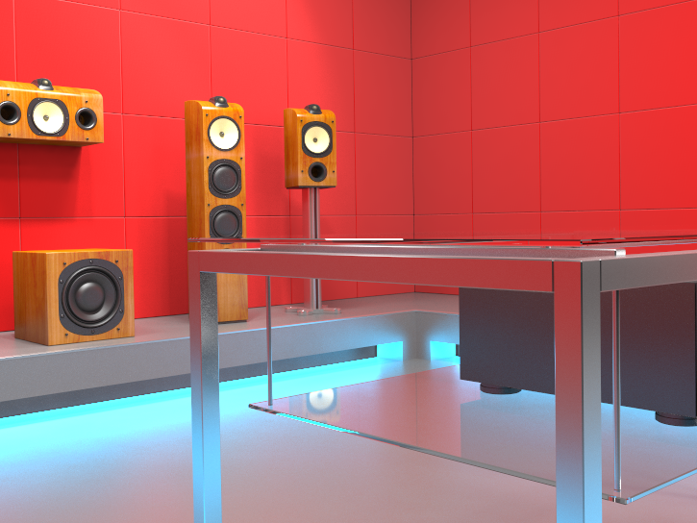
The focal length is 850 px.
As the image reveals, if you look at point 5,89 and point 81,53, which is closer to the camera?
point 5,89

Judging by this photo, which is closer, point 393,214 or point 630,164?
point 630,164

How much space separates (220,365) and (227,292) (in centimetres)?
44

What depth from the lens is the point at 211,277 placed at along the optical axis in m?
1.02

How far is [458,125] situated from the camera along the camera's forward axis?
5.17 m

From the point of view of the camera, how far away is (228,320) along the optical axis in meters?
3.96

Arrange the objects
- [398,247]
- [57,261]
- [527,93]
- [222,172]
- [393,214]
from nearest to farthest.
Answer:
[398,247]
[57,261]
[222,172]
[527,93]
[393,214]

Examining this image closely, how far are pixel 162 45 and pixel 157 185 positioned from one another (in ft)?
2.30

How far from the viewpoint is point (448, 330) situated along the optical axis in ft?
13.9

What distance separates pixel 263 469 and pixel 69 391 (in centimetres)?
127

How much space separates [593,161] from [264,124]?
1.79 meters

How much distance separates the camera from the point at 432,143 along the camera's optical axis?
5.34m

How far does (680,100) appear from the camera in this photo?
409 cm

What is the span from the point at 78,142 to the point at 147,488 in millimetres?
2007

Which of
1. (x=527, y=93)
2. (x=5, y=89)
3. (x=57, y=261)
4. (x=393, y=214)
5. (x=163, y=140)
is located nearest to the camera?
(x=57, y=261)

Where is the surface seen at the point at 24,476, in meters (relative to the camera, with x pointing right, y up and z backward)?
(-0.92, -0.61, -2.47)

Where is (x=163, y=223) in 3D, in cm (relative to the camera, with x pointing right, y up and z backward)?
(-93, 19, -432)

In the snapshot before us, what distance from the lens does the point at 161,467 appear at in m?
2.52

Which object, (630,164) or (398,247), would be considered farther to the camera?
(630,164)

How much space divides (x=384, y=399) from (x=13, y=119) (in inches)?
118

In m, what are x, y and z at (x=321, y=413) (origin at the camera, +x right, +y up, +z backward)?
(-0.03, -0.18, -1.01)

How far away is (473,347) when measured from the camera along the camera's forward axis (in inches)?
43.4

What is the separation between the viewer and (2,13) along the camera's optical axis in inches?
149
